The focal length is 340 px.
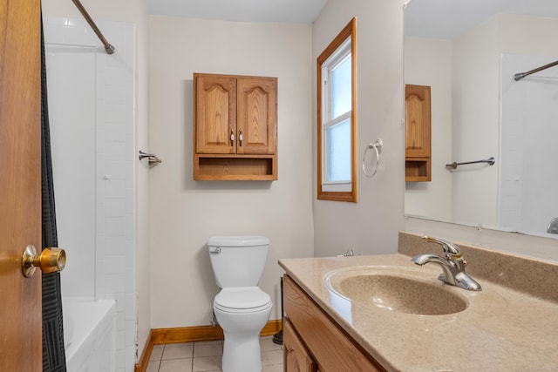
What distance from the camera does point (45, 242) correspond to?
917 mm

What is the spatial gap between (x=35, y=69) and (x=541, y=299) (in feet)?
4.15

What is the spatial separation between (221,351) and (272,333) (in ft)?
1.49

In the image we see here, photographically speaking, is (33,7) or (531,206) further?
(531,206)

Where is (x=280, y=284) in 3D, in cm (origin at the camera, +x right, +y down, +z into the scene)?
(1, 79, 273)

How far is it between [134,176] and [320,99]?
1.46m

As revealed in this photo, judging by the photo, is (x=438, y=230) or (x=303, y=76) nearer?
(x=438, y=230)

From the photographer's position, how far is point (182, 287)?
2604 millimetres

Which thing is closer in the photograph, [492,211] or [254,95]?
[492,211]

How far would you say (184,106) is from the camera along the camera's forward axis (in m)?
2.61

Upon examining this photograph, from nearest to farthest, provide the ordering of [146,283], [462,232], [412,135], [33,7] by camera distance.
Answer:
[33,7], [462,232], [412,135], [146,283]

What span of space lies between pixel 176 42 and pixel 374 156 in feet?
5.89

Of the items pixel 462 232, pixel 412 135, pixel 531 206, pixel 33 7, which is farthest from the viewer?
pixel 412 135

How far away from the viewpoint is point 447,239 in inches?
49.9

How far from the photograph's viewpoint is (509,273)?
0.95 metres

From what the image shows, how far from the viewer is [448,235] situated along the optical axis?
1.27 meters

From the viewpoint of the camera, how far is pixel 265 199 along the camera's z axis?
2.73m

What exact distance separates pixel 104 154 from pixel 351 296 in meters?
1.55

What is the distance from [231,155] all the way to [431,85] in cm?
148

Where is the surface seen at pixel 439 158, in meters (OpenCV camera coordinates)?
(0.61, -0.11, 1.28)

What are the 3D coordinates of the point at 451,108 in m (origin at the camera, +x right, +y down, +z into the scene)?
(0.62, -0.28, 1.23)

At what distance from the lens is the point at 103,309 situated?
1.78 metres

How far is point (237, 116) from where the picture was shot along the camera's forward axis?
8.09 feet
